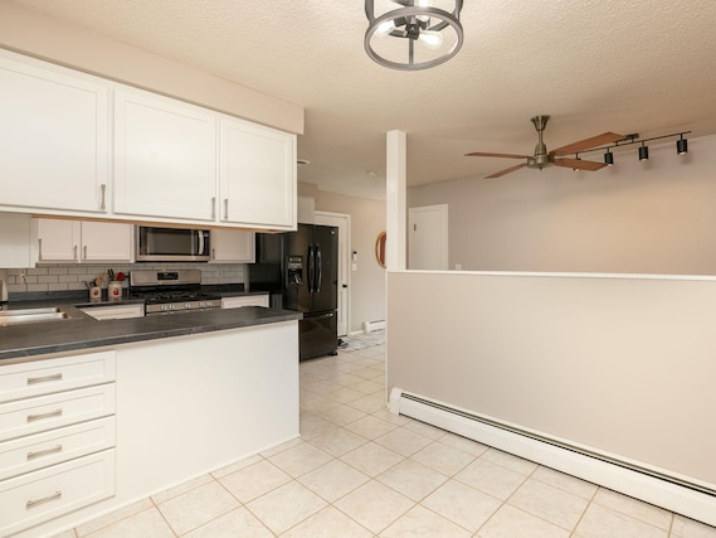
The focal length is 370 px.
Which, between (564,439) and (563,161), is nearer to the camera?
(564,439)

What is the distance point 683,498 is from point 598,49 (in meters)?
2.45

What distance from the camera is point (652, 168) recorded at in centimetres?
378

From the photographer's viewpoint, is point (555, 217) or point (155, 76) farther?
point (555, 217)

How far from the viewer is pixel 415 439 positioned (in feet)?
9.03

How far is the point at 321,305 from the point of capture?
4.97 meters

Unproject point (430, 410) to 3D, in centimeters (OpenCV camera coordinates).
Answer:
(59, 114, 298)

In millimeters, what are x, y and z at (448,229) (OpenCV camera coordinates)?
(1356, -583, 5524)

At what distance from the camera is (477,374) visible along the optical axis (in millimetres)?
2821

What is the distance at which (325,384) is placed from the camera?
3920mm

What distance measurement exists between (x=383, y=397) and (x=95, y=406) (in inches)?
94.1

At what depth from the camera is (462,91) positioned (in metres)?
2.63

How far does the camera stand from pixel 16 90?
5.99 ft

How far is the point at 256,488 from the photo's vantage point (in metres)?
2.11

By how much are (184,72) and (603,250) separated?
432cm

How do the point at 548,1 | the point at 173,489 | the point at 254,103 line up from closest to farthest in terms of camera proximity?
the point at 548,1 → the point at 173,489 → the point at 254,103

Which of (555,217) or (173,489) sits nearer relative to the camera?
(173,489)

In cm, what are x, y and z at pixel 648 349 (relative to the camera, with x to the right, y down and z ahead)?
(166, 46, 210)

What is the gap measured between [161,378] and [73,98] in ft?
5.17

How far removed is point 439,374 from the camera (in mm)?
3057

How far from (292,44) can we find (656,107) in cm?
281

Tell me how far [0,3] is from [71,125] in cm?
56

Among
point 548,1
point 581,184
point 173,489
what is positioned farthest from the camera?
point 581,184
